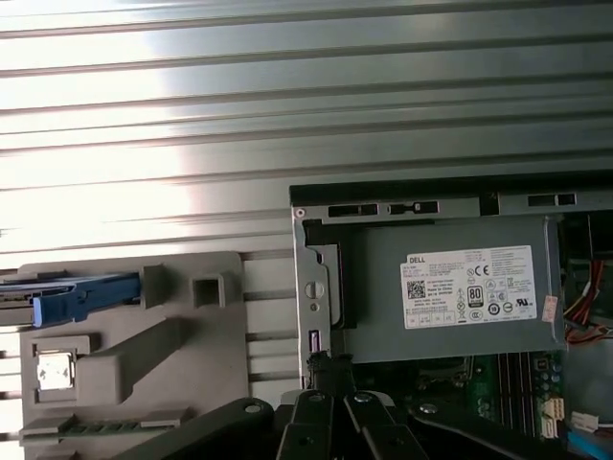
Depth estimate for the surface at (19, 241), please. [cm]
37.1 centimeters
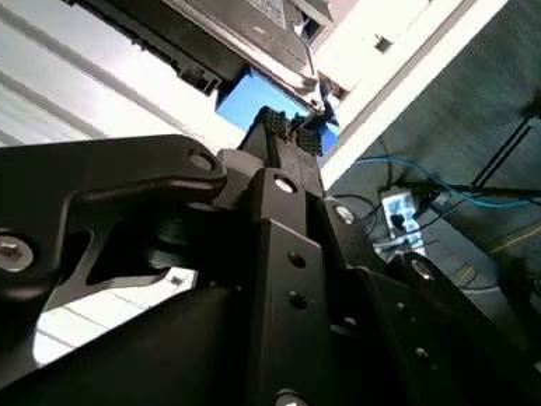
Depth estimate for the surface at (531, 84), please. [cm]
123.4 centimeters
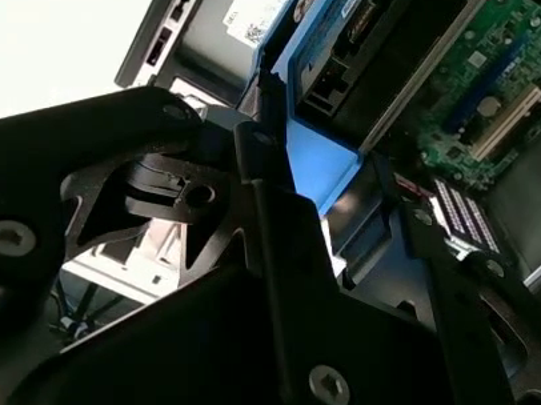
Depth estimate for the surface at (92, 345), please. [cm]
6.5 centimeters
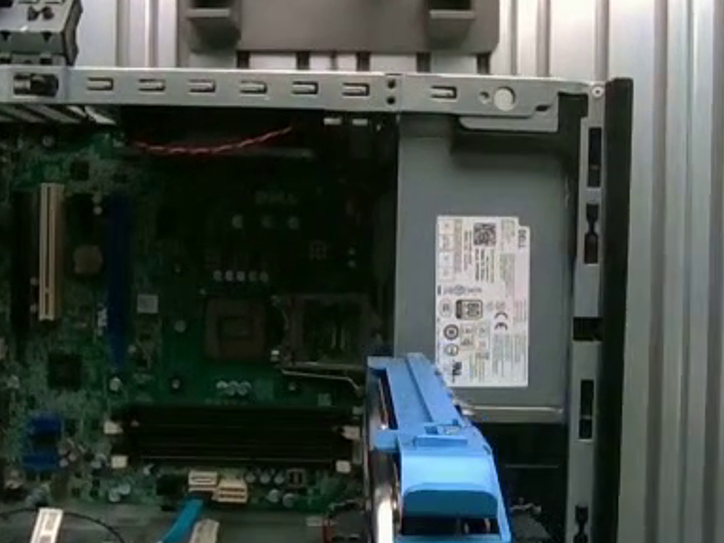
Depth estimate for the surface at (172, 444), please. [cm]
47.8 centimeters
